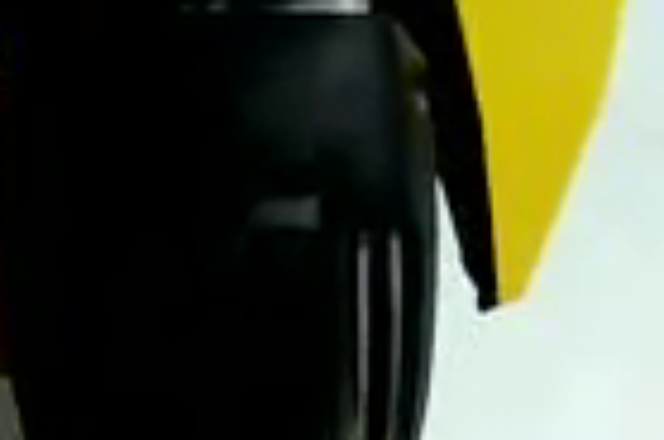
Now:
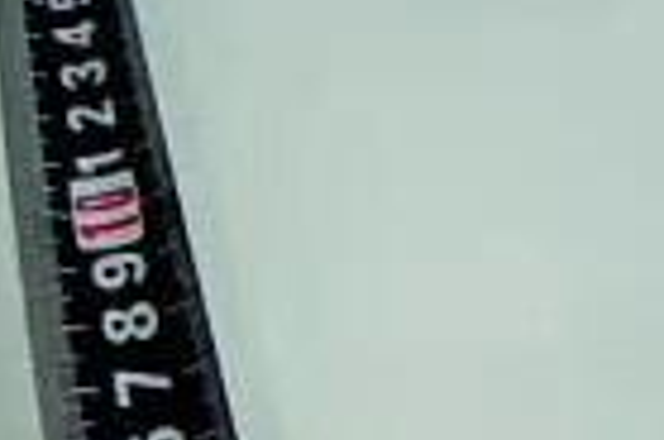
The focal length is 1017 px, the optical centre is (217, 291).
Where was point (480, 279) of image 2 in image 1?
out of view
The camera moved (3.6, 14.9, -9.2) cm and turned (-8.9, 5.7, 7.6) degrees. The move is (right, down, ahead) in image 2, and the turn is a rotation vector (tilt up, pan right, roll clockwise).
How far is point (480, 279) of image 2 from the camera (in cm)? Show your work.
In image 1: out of view, so can't triangulate
Estimated depth ≈ 16.2 cm
